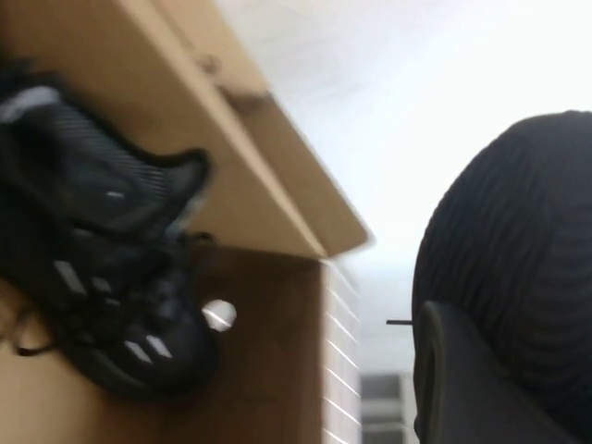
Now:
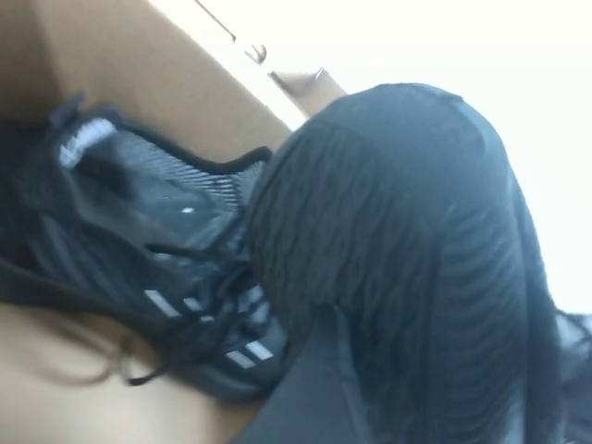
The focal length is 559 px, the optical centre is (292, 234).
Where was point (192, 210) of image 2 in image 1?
[119, 194]
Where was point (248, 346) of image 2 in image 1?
[148, 339]
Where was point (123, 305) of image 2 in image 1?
[29, 272]
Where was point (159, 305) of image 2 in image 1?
[66, 279]
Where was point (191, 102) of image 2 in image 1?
[139, 91]
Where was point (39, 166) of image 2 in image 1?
out of view
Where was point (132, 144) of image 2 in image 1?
[72, 118]
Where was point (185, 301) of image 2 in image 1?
[93, 279]
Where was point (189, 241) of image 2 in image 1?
[110, 223]
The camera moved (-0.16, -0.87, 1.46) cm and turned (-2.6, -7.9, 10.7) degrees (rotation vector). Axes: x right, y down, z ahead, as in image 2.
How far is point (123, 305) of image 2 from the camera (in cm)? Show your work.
In image 1: (29, 272)
Lens distortion: small
With the camera's turn undone = (29, 272) rotated by (2.6, 7.9, -10.7) degrees = (127, 284)
Disparity in y = 284 − 305 = -21 px
Pixels from centre = 284 − 234 = 50 px
Depth = (focal length × move down − pixels from centre × move ahead) ÷ disparity = (559 × (-0.87) − 50 × 1.46) ÷ (-21) = (-486.33 − 73) ÷ (-21) = -559.33 ÷ (-21) = 26.6 cm
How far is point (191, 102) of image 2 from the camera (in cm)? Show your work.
In image 1: (139, 91)
Lens distortion: small
With the camera's turn undone = (139, 91) rotated by (2.6, 7.9, -10.7) degrees = (192, 92)
Disparity in y = 92 − 102 = -10 px
Pixels from centre = 92 − 234 = -142 px
Depth = (focal length × move down − pixels from centre × move ahead) ÷ disparity = (559 × (-0.87) − (-142) × 1.46) ÷ (-10) = (-486.33 − (-207.32)) ÷ (-10) = -279.01 ÷ (-10) = 27.9 cm
